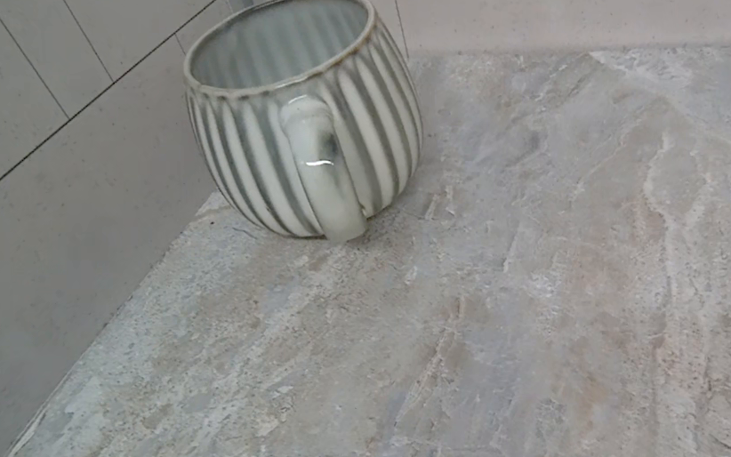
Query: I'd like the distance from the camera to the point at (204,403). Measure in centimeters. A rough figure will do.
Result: 24 centimeters
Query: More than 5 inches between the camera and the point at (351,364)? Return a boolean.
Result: True
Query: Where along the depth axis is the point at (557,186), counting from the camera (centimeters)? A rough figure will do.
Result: 27 centimeters
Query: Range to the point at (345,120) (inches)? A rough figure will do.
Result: 10 inches
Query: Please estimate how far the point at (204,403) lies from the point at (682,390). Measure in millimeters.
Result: 177 millimeters
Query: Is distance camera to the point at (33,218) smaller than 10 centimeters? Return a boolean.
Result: False
